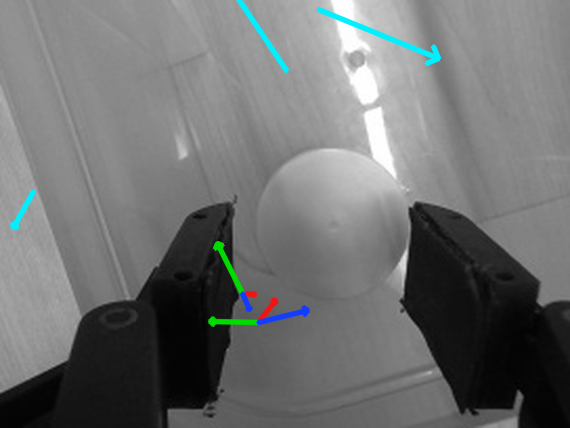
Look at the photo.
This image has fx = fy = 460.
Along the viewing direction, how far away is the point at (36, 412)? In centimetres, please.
6.4 cm

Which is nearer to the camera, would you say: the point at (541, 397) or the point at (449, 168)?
the point at (541, 397)

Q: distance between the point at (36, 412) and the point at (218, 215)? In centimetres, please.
4.9 cm

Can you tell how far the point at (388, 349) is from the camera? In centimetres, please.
18.2 cm

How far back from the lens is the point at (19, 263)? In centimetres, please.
17.9 cm

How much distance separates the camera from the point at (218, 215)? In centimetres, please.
9.9 cm

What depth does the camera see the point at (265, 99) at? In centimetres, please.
17.0 cm

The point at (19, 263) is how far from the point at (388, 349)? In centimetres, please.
15.0 cm

